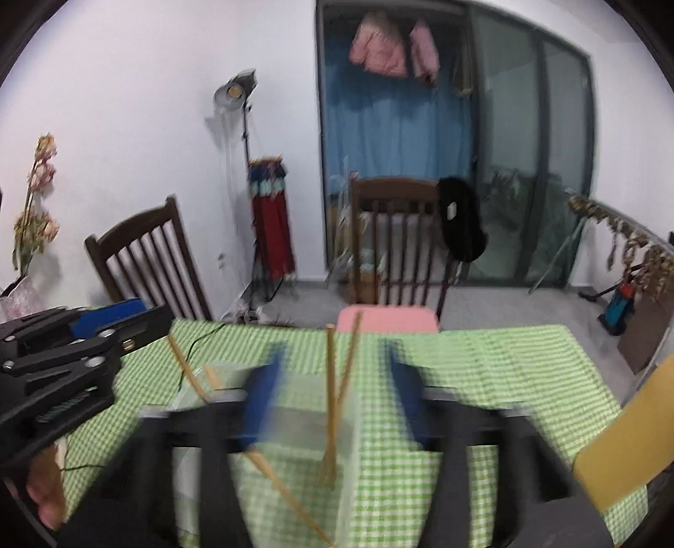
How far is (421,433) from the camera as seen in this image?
0.069m

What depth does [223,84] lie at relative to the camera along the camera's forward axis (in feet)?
3.745

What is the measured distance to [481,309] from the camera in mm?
1685

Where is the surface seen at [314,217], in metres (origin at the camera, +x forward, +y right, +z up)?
(1.741, -0.139, 0.420)

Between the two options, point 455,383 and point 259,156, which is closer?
point 455,383

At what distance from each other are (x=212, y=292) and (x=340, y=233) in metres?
1.163

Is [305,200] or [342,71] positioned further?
[342,71]

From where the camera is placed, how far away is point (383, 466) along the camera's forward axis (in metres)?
0.258

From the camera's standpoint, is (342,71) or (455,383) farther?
(342,71)

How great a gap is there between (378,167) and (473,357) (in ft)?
8.756

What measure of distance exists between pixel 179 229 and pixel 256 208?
66.8cm

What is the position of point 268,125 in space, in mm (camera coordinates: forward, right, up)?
(1343, -405, 933)

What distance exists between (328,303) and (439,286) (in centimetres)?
90.6

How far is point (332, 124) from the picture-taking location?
97.03 inches

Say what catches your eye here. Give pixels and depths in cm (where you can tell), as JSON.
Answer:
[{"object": "container", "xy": [302, 437]}, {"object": "chopstick", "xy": [331, 401], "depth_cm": 17.8}]

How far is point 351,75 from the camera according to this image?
2101 millimetres

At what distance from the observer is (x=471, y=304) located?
68.94 inches

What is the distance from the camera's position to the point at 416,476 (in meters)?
0.239
